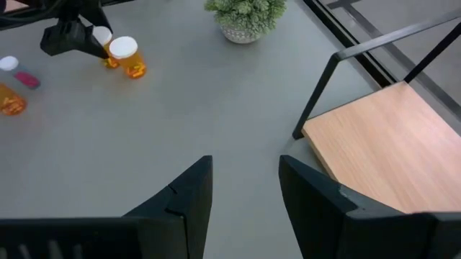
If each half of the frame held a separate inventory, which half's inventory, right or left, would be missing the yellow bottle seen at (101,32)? right
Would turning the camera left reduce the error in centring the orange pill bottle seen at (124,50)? yes
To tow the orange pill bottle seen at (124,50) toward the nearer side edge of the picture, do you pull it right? no
